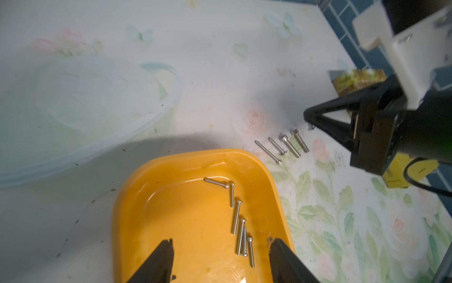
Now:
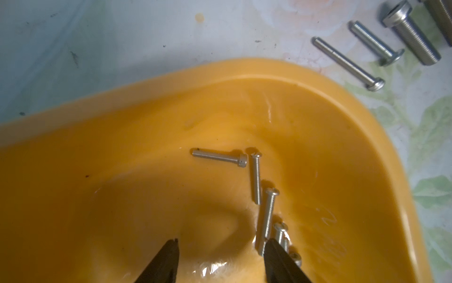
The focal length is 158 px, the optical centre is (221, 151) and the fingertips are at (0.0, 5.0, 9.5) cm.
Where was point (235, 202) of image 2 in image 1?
[222, 206]
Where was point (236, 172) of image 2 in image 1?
[223, 191]
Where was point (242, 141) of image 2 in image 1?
[227, 177]
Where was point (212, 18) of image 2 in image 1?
[216, 126]
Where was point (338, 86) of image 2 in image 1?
[264, 161]
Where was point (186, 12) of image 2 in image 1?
[206, 122]
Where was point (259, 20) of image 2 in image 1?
[234, 130]
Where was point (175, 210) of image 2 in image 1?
[193, 206]
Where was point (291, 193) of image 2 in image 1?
[247, 203]
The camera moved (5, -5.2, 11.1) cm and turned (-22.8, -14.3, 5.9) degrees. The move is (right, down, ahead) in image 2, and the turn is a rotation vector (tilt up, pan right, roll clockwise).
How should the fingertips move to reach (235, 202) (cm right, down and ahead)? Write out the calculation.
Match in image 1: (222, 206)
Lens distortion: small
Without the rotation = (222, 206) rotated by (22.8, 14.3, -5.9) degrees = (264, 139)
Parallax in y = 139 − 202 = -63 px
Pixels from centre = 139 − 151 = -12 px
Depth = (focal length × move down − pixels from centre × move ahead) / parallax = (158 × (-5.2) − (-12) × 11.1) / (-63) = (-821.6 − (-133.2)) / (-63) = -688.4 / (-63) = 10.9 cm
Right of the camera ≈ 1.0 cm
Down from the camera ≈ 3.3 cm
From the fingertips = (right, down, depth) − fingertips = (1.0, 3.3, 10.9) − (0.0, 5.0, 9.5) = (1.0, -1.7, 1.4) cm
Between the fingers? no
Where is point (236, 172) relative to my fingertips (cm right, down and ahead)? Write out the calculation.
Match in image 1: (223, 191)
Lens distortion: small, but non-square pixels can throw off triangulation
Depth by eye ≈ 10.7 cm
Right of the camera = (x − centre x) × depth / focal length = (236 − 221) × 10.7 / 158 = 1.0 cm
Down from the camera = (y − centre y) × depth / focal length = (172 − 151) × 10.7 / 158 = 1.4 cm
From the fingertips = (right, down, depth) − fingertips = (1.0, 1.4, 10.7) − (0.0, 5.0, 9.5) = (1.0, -3.6, 1.2) cm
Between the fingers? no
